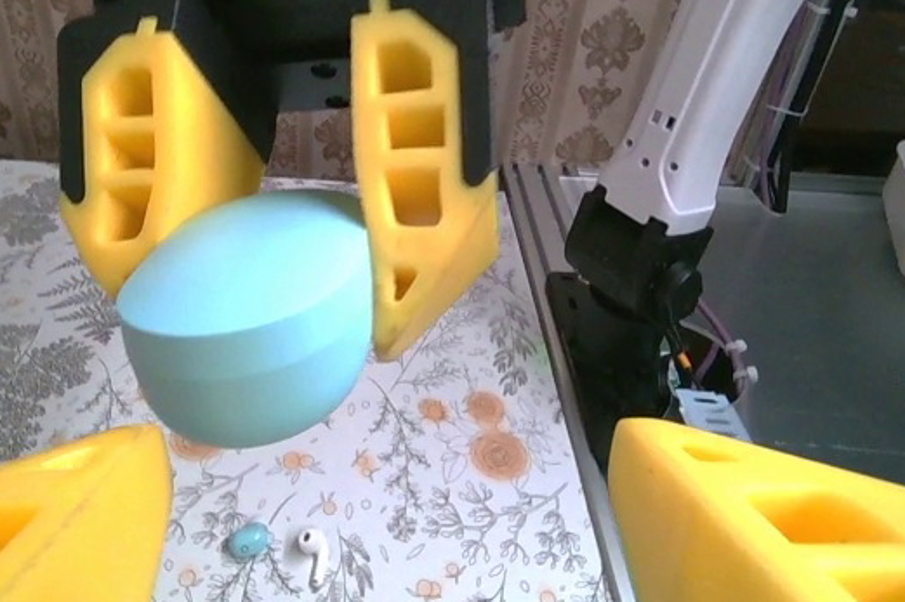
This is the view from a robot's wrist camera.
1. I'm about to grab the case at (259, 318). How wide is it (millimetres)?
About 39 mm.
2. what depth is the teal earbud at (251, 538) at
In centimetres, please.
About 38.4 cm.
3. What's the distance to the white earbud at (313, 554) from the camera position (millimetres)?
About 390 mm.
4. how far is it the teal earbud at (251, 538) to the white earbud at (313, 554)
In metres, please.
About 0.038 m.
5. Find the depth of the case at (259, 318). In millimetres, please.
About 97 mm.
